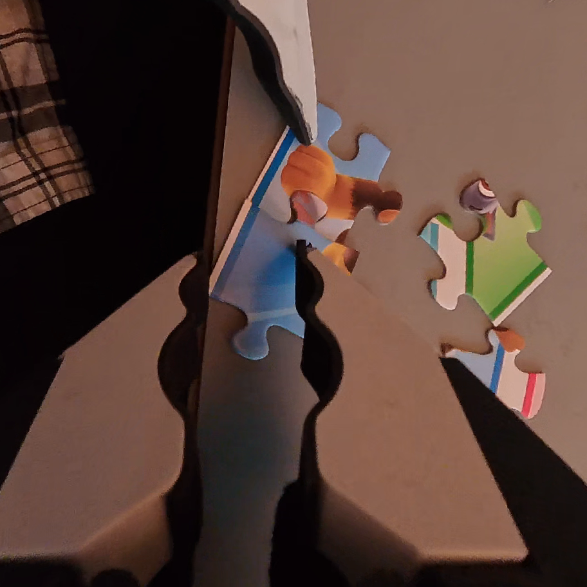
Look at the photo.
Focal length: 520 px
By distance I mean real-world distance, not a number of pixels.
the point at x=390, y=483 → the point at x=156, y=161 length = 0.243 m
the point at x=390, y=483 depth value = 0.072 m
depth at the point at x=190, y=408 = 0.141 m
